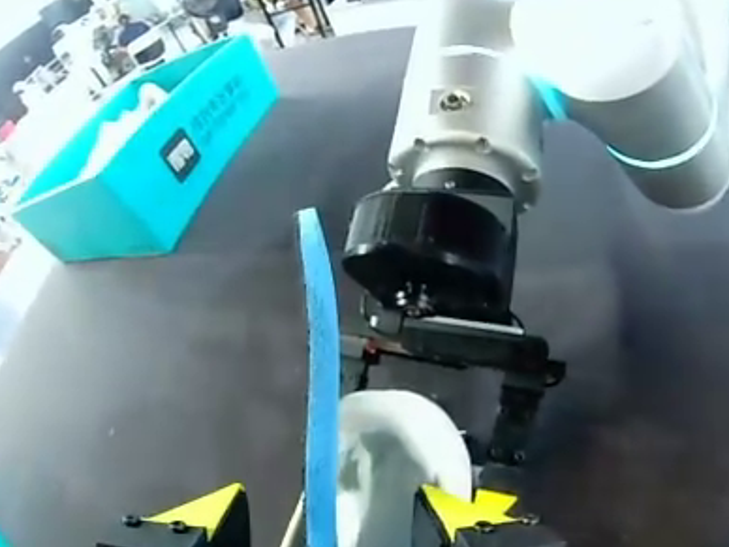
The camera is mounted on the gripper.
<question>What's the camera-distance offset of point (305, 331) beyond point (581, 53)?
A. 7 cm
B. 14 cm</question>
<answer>B</answer>
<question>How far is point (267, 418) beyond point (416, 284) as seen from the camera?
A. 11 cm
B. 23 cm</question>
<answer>A</answer>
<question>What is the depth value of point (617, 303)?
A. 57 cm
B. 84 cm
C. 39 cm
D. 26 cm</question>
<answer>D</answer>
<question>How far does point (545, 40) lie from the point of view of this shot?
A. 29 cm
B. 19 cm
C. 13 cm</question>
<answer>B</answer>
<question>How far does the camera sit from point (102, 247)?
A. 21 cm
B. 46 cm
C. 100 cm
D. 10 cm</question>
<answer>B</answer>
